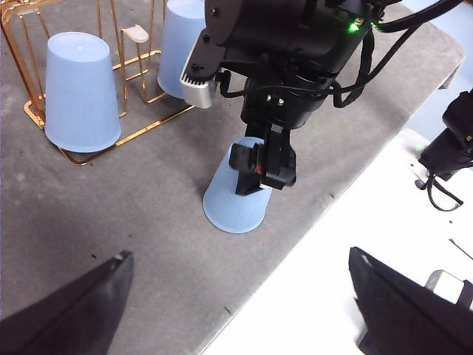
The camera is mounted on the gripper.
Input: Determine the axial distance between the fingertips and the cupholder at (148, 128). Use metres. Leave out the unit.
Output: 0.372
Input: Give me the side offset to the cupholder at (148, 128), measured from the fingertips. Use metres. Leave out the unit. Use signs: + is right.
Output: -0.135
